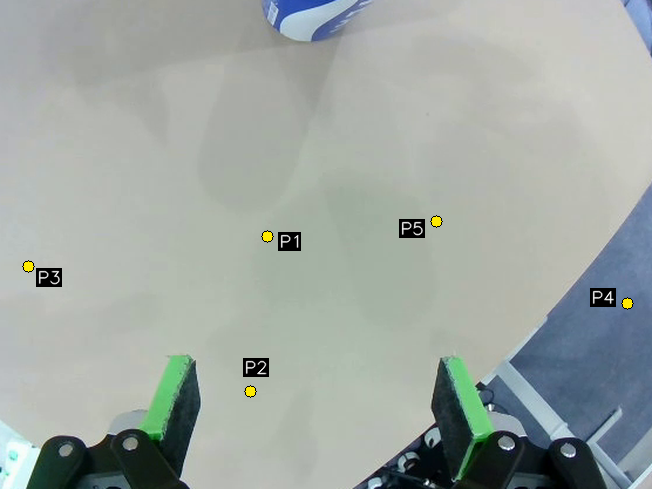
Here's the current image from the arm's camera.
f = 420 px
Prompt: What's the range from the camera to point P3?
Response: 23.0 cm

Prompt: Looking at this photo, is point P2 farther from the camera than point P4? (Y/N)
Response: N

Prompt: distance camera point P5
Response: 27.1 cm

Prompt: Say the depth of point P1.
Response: 25.5 cm

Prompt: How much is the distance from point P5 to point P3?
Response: 27.2 cm

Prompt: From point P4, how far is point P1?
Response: 181.8 cm

